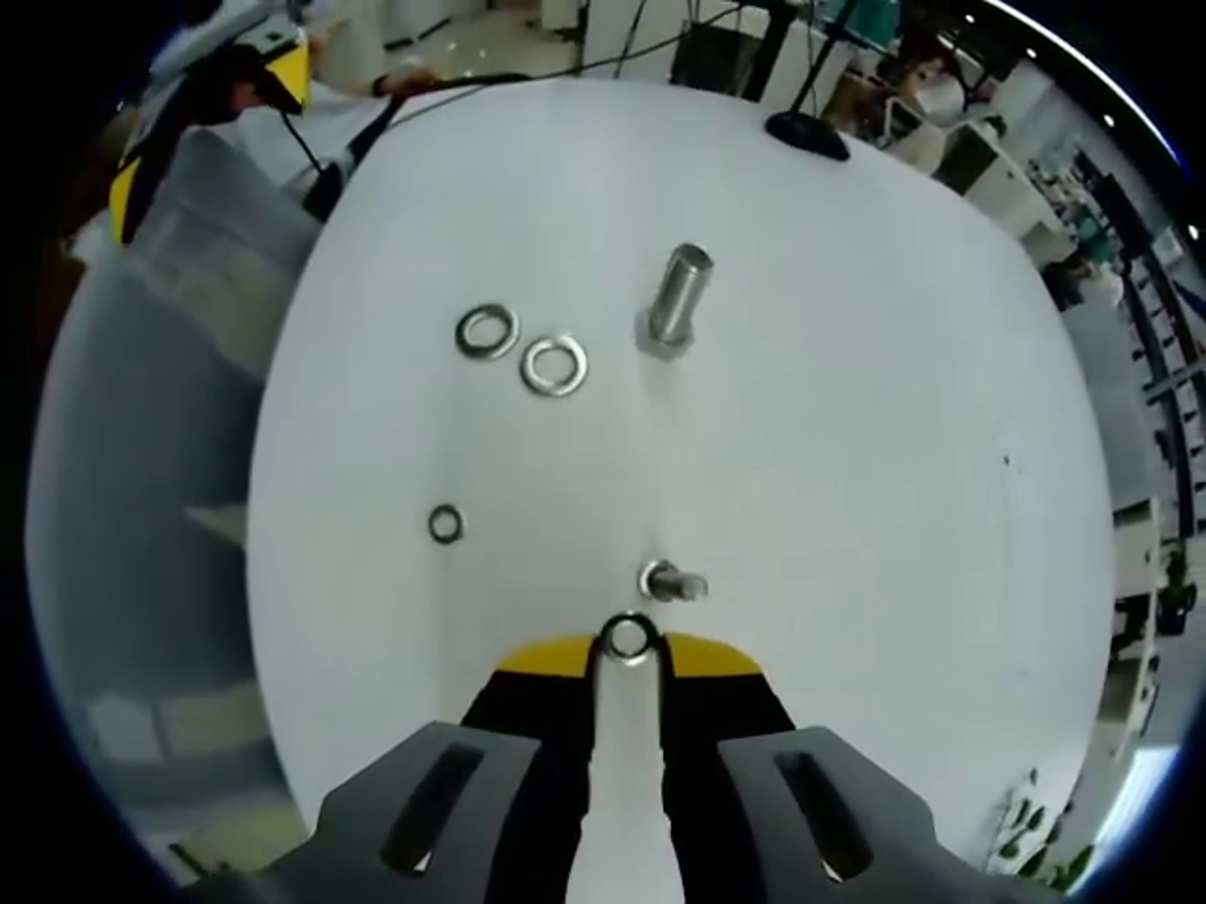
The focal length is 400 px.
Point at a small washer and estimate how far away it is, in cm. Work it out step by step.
Position in the image: (551, 343)
Edge pixels: (521, 365), (586, 365)
Size in the image = 586 - 521 = 65 px
Actual size: about 3.4 cm
Depth = focal length * actual size / size in the image = 400 * 3.4 / 65 = 20.9 cm
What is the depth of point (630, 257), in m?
0.225
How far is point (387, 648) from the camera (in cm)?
15.6
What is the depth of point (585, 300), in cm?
21.3
